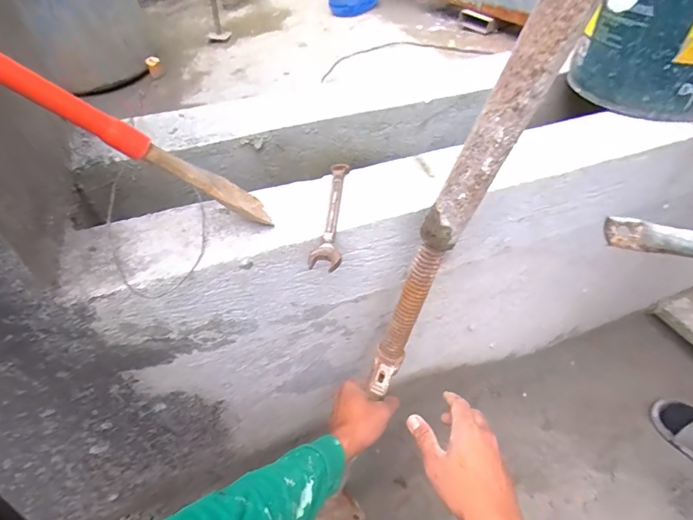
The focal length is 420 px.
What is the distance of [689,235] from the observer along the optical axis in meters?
0.374

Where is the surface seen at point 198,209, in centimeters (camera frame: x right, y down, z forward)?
(-17.7, -6.1, 50.7)

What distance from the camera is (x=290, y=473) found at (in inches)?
18.35

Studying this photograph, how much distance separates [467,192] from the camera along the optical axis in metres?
0.414

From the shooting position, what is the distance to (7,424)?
0.478 meters

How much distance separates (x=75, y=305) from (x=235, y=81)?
1650mm

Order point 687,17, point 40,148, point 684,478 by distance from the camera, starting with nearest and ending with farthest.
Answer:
point 40,148 → point 687,17 → point 684,478

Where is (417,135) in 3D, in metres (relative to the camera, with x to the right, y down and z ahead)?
(0.130, -0.226, 0.770)

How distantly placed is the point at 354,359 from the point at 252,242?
0.980 ft

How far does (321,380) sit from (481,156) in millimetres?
443

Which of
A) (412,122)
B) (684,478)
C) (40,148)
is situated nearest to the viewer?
(40,148)

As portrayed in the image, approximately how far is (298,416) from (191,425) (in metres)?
0.183

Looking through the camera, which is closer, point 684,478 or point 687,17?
point 687,17

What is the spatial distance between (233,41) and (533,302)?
2.026m

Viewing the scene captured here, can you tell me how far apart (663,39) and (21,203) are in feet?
2.666

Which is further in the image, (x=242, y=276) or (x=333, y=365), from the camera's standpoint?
(x=333, y=365)

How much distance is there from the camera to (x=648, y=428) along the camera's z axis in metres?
0.889

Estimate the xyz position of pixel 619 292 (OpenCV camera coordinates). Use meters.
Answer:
(0.599, 0.070, 0.921)

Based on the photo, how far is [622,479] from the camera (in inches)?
32.20

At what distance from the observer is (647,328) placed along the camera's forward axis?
1035mm

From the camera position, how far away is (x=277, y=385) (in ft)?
2.138

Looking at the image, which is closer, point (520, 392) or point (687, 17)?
point (687, 17)

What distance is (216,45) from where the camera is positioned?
6.826 feet
